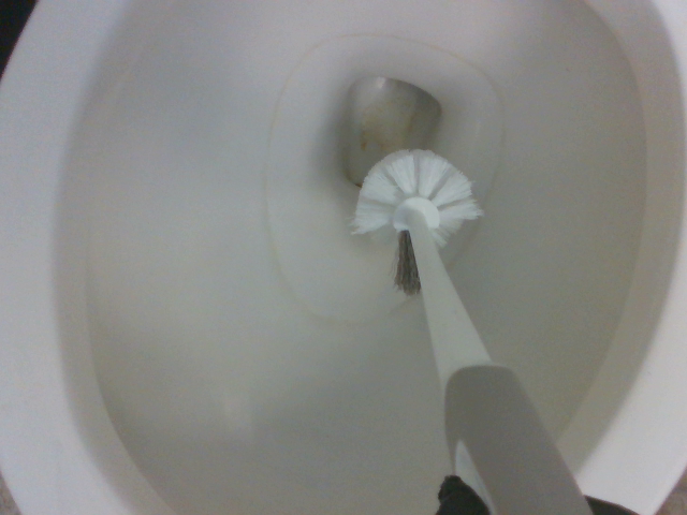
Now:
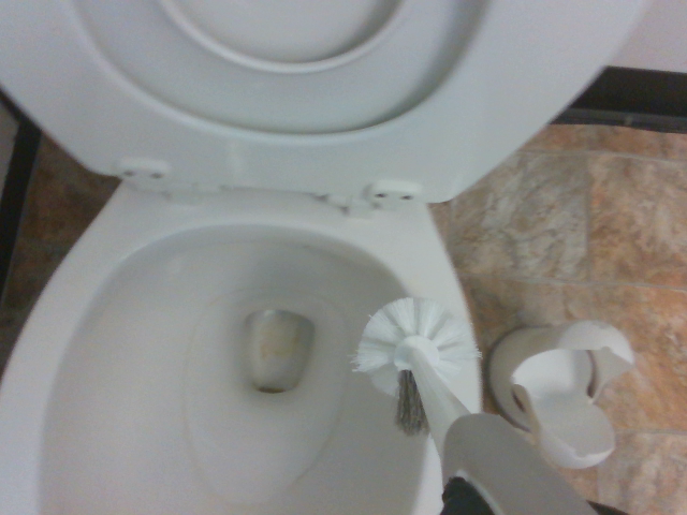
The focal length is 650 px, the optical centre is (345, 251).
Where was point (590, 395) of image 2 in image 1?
out of view
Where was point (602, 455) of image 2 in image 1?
out of view
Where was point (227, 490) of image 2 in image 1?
[310, 303]
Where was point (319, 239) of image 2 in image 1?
out of view
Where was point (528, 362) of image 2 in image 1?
out of view
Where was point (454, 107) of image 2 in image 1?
out of view
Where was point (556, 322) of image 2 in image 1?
out of view
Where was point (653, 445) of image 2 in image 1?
out of view
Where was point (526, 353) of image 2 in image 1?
out of view
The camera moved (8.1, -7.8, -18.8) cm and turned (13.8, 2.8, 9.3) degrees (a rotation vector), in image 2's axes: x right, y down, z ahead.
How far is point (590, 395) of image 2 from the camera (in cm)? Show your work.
In image 1: out of view, so can't triangulate
Estimated depth ≈ 80.4 cm
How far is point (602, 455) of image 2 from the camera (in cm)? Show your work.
In image 1: out of view, so can't triangulate
Estimated depth ≈ 69.1 cm
